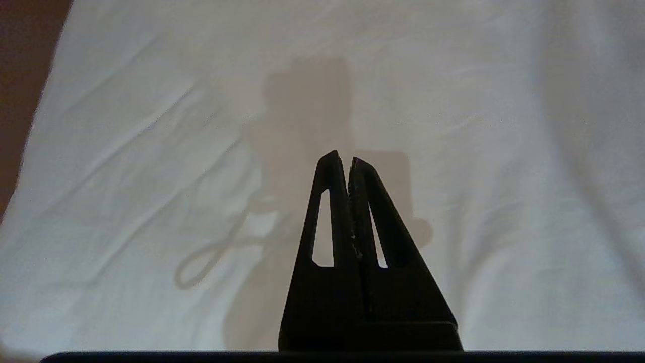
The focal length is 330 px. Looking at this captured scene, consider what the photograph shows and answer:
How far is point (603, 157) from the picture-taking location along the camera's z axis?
213 millimetres

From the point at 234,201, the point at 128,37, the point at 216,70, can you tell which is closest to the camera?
the point at 216,70

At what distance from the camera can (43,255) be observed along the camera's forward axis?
371 millimetres

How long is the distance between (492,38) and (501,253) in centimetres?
16.0

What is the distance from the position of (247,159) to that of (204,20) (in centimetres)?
14.0

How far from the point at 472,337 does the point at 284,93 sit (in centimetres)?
22.3

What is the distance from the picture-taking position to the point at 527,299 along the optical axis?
19.9cm

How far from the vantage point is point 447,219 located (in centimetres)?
21.7

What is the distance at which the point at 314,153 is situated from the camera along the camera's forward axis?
25.2cm

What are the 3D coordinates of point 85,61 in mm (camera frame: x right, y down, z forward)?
(-336, -171, 455)

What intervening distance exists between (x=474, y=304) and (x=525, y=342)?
3.5 cm

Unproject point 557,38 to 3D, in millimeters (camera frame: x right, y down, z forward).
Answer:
(170, -105, 234)

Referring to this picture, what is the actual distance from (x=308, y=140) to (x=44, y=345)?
392mm

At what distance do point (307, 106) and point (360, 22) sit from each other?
87mm

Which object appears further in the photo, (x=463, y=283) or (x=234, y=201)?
(x=234, y=201)

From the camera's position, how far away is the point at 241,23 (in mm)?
293

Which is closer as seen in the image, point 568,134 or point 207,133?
point 568,134

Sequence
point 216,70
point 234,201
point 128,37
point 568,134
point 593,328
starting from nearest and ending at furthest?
point 593,328 → point 568,134 → point 216,70 → point 234,201 → point 128,37

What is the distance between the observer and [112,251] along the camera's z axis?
1.152 ft

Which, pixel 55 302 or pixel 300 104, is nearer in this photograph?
pixel 300 104

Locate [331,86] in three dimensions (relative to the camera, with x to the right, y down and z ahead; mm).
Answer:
(6, -77, 262)

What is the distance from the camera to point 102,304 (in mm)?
343

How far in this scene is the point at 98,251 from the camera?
1.166 ft
